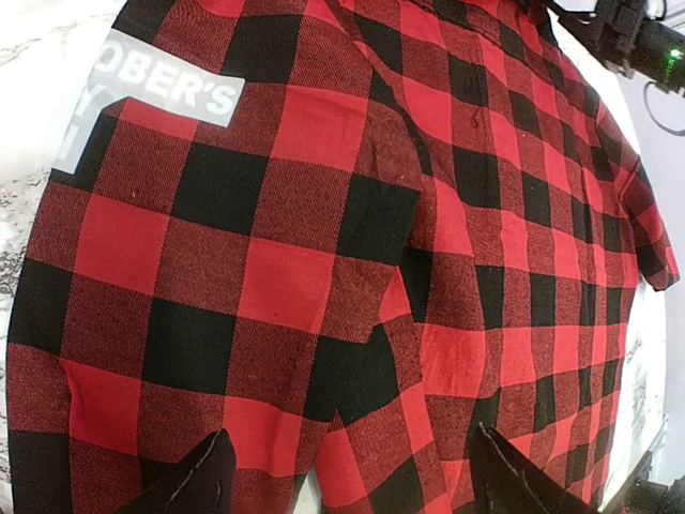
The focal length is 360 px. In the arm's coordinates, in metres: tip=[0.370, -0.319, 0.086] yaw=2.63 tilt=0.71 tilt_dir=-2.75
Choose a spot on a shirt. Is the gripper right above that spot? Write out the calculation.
Shirt: pixel (389, 262)
Where the gripper would land: (285, 400)
Offset right in the picture ~ 0.043 m
Offset up in the picture ~ 0.060 m
Picture right, in the arm's axes = (cos(yaw), sin(yaw)) = (cos(2.63), sin(2.63)) = (-0.872, 0.490)
Picture up, in the arm's axes = (-sin(yaw), cos(yaw)) = (-0.490, -0.872)
Move = offset right * picture right + offset up * picture up = 0.043 * (-0.872, 0.490) + 0.060 * (-0.490, -0.872) = (-0.067, -0.031) m
Goal = tip + move = (0.370, -0.319) + (-0.067, -0.031) = (0.303, -0.350) m
Length of the move = sqrt((-0.067)**2 + (-0.031)**2) = 0.074 m
Lined up (within 0.02 m)? 0.074 >= 0.02, so no
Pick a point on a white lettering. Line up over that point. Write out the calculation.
White lettering: pixel (163, 75)
Where the gripper would land: (285, 400)
Offset right in the picture ~ -0.064 m
Offset up in the picture ~ 0.152 m
Picture right, in the arm's axes = (cos(yaw), sin(yaw)) = (cos(2.63), sin(2.63)) = (-0.872, 0.490)
Picture up, in the arm's axes = (-sin(yaw), cos(yaw)) = (-0.490, -0.872)
Move = offset right * picture right + offset up * picture up = -0.064 * (-0.872, 0.490) + 0.152 * (-0.490, -0.872) = (-0.019, -0.164) m
Goal = tip + move = (0.370, -0.319) + (-0.019, -0.164) = (0.351, -0.483) m
Length of the move = sqrt((-0.019)**2 + (-0.164)**2) = 0.165 m
Already lined up (within 0.02 m)? 0.165 >= 0.02, so no
